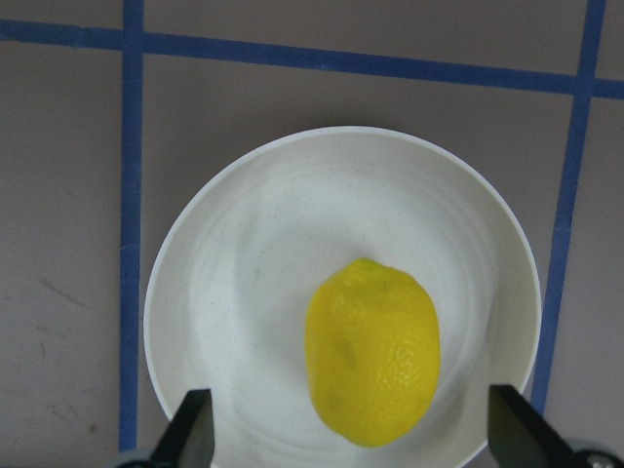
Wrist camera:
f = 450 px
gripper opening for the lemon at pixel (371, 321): 6.0 cm.
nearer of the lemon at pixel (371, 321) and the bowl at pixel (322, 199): The lemon.
